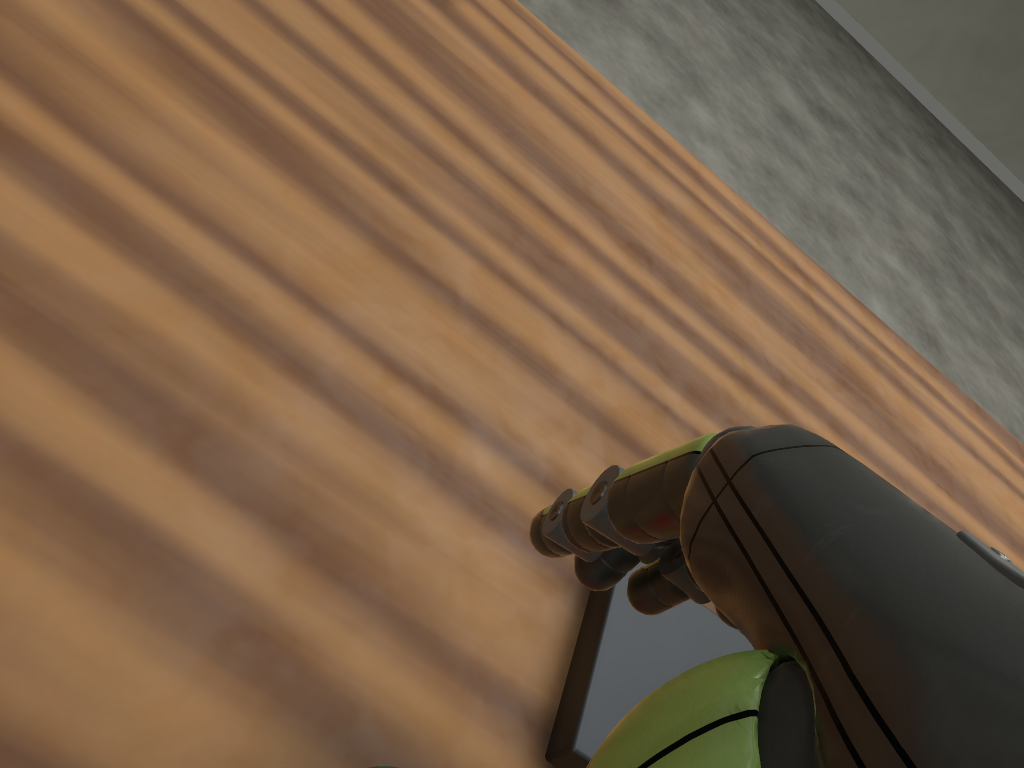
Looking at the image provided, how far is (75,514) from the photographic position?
25.8 cm

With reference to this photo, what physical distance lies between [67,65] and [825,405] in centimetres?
52.7

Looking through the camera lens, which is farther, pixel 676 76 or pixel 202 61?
pixel 676 76

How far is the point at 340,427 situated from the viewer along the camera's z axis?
13.19 inches

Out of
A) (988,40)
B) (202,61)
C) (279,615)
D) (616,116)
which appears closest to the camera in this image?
(279,615)

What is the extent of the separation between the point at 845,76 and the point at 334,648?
5.361 meters

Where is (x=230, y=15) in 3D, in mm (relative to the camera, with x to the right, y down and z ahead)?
(-158, -207, 437)

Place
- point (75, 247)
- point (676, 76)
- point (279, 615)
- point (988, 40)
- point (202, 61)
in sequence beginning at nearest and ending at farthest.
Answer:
point (279, 615) → point (75, 247) → point (202, 61) → point (676, 76) → point (988, 40)

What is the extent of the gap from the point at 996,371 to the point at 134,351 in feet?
13.005

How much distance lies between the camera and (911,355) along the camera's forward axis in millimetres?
740

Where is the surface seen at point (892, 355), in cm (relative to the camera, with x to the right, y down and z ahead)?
(35.0, -2.6, 71.4)

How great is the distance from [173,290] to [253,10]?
21.9cm

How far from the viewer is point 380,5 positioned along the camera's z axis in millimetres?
532

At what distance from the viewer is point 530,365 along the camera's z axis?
0.425 meters

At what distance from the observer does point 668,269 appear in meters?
0.565

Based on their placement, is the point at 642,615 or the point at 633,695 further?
the point at 642,615

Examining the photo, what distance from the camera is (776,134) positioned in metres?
3.501

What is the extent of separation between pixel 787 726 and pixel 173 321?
0.957 ft

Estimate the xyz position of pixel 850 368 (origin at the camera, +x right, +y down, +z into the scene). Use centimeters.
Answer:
(28.3, -1.3, 65.0)

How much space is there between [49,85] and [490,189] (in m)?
0.242

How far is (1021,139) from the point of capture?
6.054 meters

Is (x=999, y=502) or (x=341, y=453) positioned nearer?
(x=341, y=453)

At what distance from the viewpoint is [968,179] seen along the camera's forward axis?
5216mm
